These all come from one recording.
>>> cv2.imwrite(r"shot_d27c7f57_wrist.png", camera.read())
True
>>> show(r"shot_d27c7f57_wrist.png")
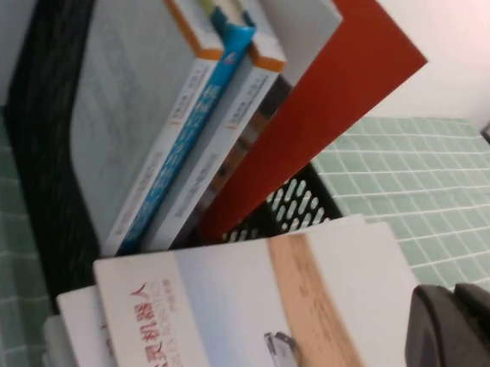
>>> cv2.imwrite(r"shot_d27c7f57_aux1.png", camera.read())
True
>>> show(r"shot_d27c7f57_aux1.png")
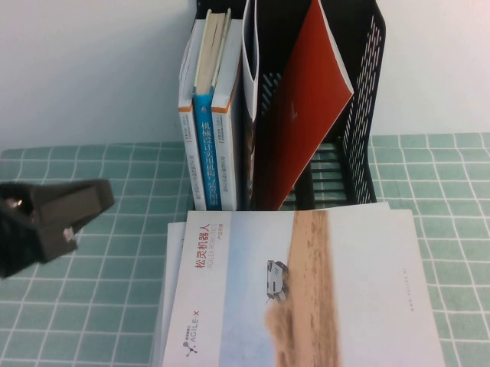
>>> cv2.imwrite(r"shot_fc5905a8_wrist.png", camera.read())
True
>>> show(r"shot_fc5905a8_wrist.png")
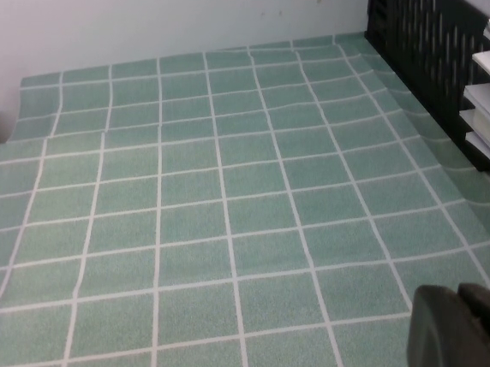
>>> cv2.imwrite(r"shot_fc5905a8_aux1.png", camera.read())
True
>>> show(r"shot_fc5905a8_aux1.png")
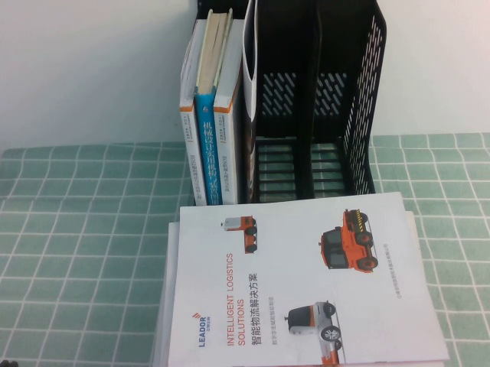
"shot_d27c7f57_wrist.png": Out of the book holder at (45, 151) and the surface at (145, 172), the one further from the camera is the book holder at (45, 151).
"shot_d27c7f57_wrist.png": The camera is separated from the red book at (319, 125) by 383 mm.
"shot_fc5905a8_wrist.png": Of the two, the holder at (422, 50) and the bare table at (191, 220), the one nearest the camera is the bare table.
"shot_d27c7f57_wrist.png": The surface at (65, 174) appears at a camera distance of 400 mm.
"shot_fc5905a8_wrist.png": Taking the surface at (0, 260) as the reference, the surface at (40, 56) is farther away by 189 mm.
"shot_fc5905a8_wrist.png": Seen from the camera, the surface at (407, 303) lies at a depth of 298 mm.
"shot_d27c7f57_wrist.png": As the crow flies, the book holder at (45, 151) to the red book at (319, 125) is 224 mm.
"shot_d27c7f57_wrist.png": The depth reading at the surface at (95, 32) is 353 mm.
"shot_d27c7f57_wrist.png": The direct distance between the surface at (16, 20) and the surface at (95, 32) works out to 153 mm.
